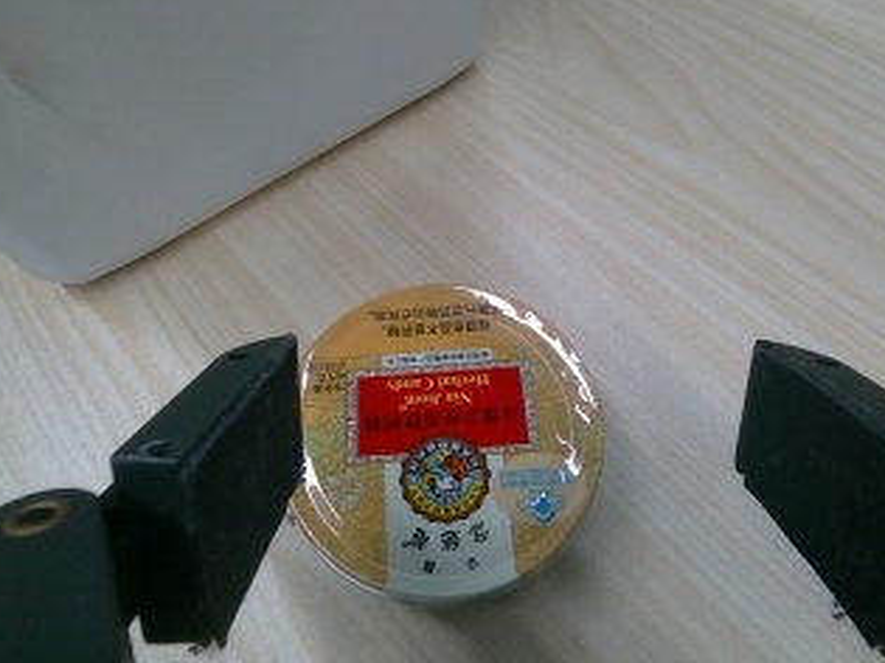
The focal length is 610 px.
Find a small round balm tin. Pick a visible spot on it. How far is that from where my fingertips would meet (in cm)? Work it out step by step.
Where the fingertips would meet: pixel (508, 361), depth ≈ 11.2 cm
Small round balm tin: pixel (453, 445), depth ≈ 13.1 cm
Ahead = object depth − fingertip depth = 13.1 − 11.2 = 1.9 cm
Right of the fingertips ≈ -1.0 cm
Down from the fingertips ≈ 1.9 cm
Straight-line distance = √(ahead² + right² + down²) = √(1.9² + (-1.0)² + 1.9²) = 2.9 cm
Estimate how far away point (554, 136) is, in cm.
20.3
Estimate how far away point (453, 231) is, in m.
0.186
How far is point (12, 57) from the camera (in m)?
0.118
